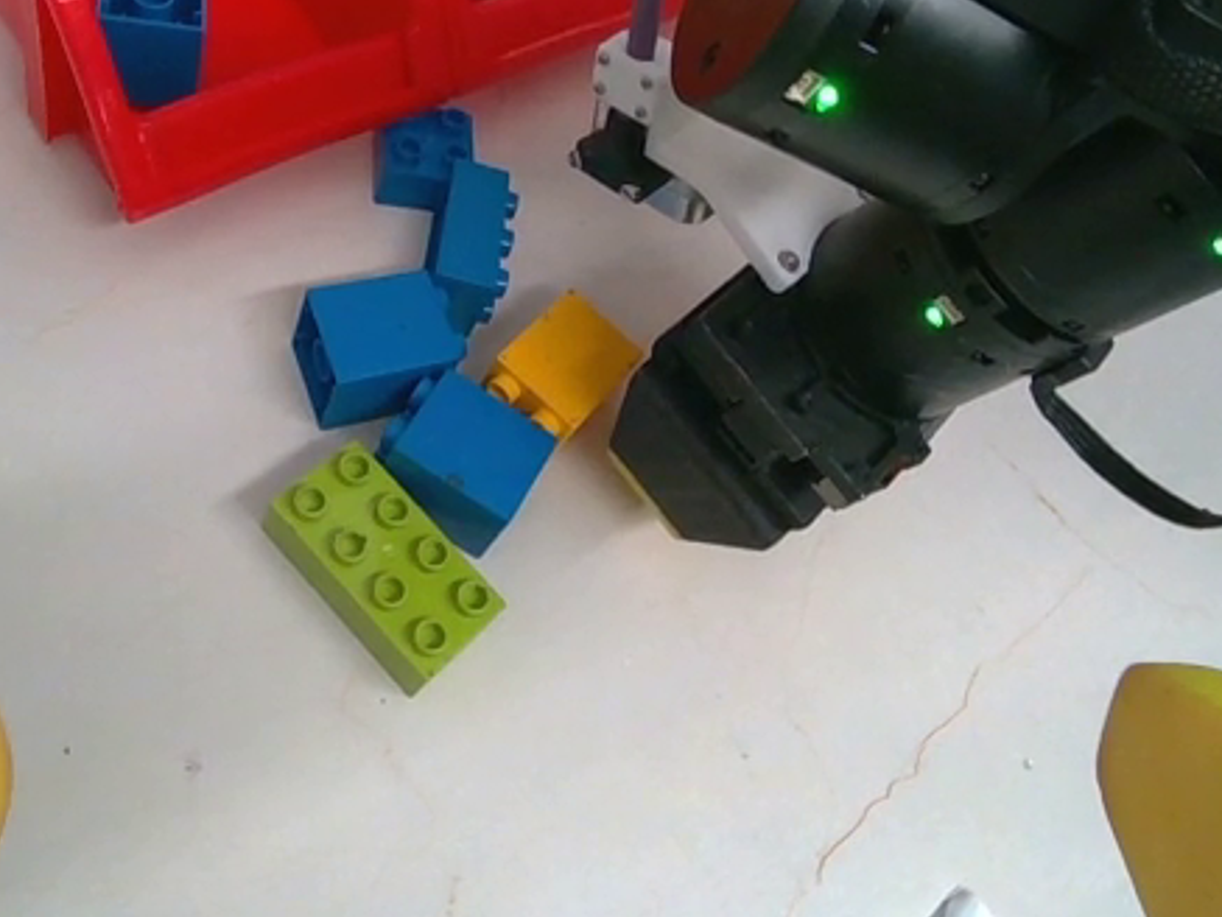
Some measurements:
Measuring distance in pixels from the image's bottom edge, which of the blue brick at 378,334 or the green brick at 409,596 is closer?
the green brick
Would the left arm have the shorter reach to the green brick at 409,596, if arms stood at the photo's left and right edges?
yes
